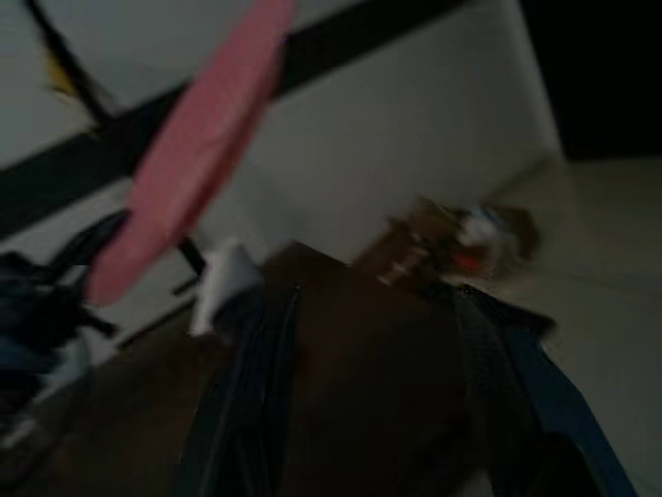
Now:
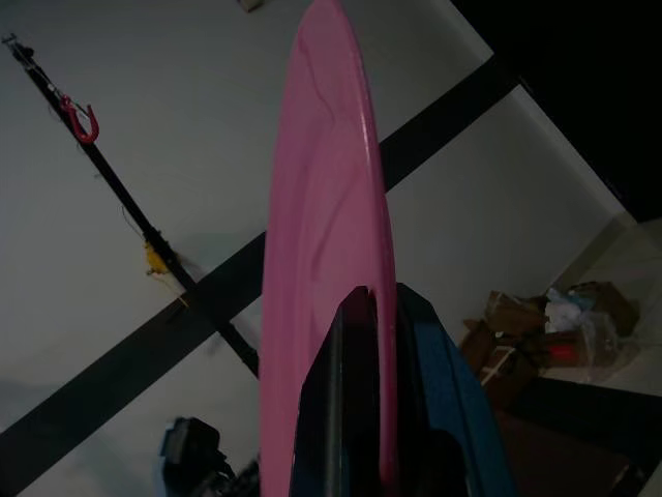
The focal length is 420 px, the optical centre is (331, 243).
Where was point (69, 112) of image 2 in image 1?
out of view
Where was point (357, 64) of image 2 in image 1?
moved
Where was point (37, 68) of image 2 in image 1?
out of view
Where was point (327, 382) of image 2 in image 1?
on the gripper
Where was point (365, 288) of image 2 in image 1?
on the gripper
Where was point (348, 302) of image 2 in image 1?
on the gripper
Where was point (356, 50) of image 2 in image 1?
moved
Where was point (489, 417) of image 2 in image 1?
on the gripper
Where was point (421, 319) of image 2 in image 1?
on the gripper
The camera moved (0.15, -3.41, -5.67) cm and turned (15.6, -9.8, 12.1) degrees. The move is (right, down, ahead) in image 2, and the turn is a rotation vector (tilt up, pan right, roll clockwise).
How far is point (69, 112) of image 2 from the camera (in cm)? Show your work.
Same point in image 1: out of view, so can't triangulate
Depth by eye ~ 101.5 cm
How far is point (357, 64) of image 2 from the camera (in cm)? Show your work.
Same point in image 1: it moved, so can't triangulate
Depth by eye ~ 9.2 cm
